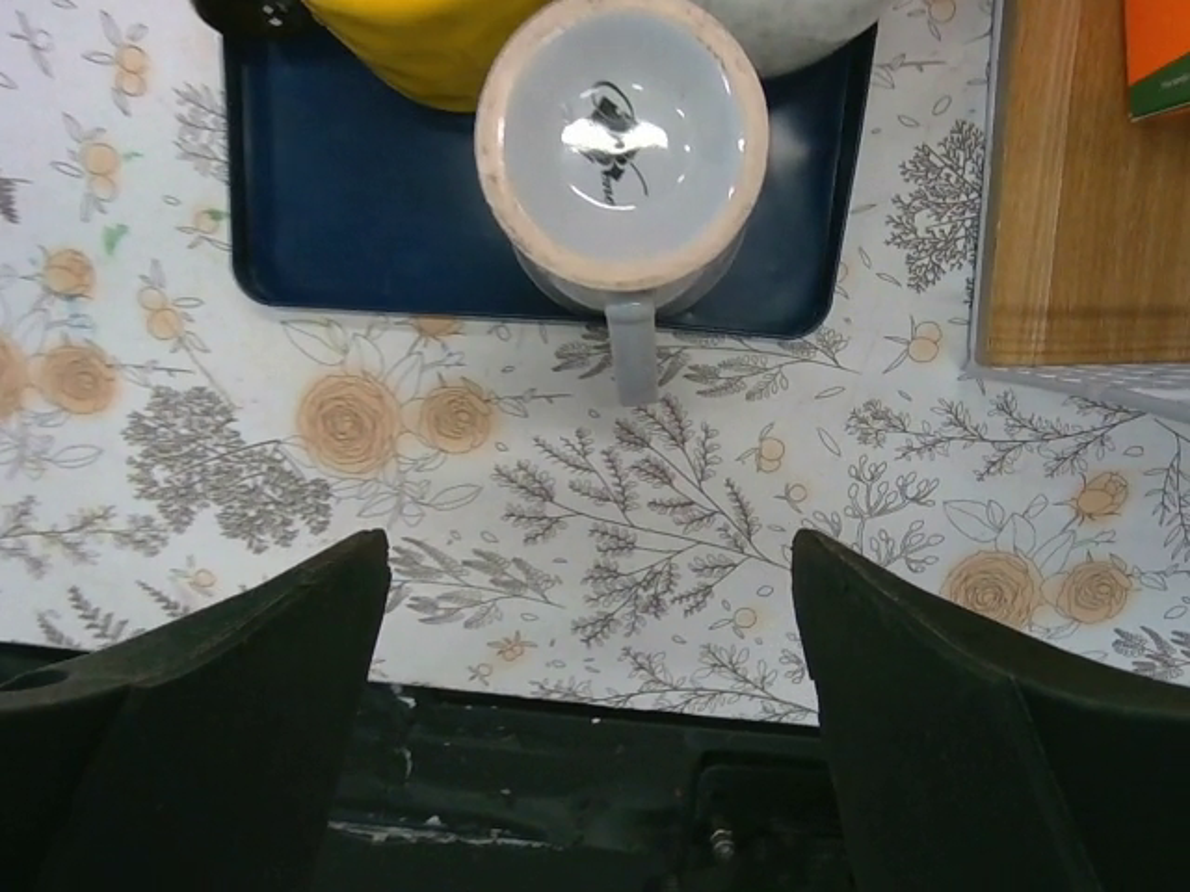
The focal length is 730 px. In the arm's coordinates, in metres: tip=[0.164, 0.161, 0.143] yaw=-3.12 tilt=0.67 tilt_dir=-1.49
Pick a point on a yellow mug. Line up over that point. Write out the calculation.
Yellow mug: pixel (432, 47)
Spot straight below the gripper: (608, 433)
Gap right in the image ~ -0.046 m
Gap up in the image ~ 0.116 m
Image right, in the arm's axes = (cos(yaw), sin(yaw)) = (cos(-3.12), sin(-3.12)) = (-1.000, -0.022)
Image up, in the arm's axes = (-sin(yaw), cos(yaw)) = (0.022, -1.000)
Move = gap right * image right + gap up * image up = -0.046 * (-1.000, -0.022) + 0.116 * (0.022, -1.000) = (0.049, -0.115) m
New position = tip + move = (0.164, 0.161) + (0.049, -0.115) = (0.213, 0.046) m
Length of the move = sqrt(0.049**2 + (-0.115)**2) = 0.125 m
Already lined up (within 0.02 m)? 0.125 >= 0.02, so no
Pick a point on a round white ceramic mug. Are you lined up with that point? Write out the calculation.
Round white ceramic mug: pixel (621, 119)
Spot straight below the gripper: (608, 433)
Gap right in the image ~ 0.005 m
Gap up in the image ~ 0.091 m
Image right, in the arm's axes = (cos(yaw), sin(yaw)) = (cos(-3.12), sin(-3.12)) = (-1.000, -0.022)
Image up, in the arm's axes = (-sin(yaw), cos(yaw)) = (0.022, -1.000)
Move = gap right * image right + gap up * image up = 0.005 * (-1.000, -0.022) + 0.091 * (0.022, -1.000) = (-0.003, -0.091) m
New position = tip + move = (0.164, 0.161) + (-0.003, -0.091) = (0.161, 0.070) m
Length of the move = sqrt((-0.003)**2 + (-0.091)**2) = 0.091 m
Lined up (within 0.02 m)? 0.091 >= 0.02, so no
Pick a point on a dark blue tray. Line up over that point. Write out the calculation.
Dark blue tray: pixel (357, 203)
Spot straight below the gripper: (608, 433)
Gap right in the image ~ -0.090 m
Gap up in the image ~ 0.083 m
Image right, in the arm's axes = (cos(yaw), sin(yaw)) = (cos(-3.12), sin(-3.12)) = (-1.000, -0.022)
Image up, in the arm's axes = (-sin(yaw), cos(yaw)) = (0.022, -1.000)
Move = gap right * image right + gap up * image up = -0.090 * (-1.000, -0.022) + 0.083 * (0.022, -1.000) = (0.092, -0.081) m
New position = tip + move = (0.164, 0.161) + (0.092, -0.081) = (0.256, 0.080) m
Length of the move = sqrt(0.092**2 + (-0.081)**2) = 0.123 m
Already lined up (within 0.02 m)? 0.123 >= 0.02, so no
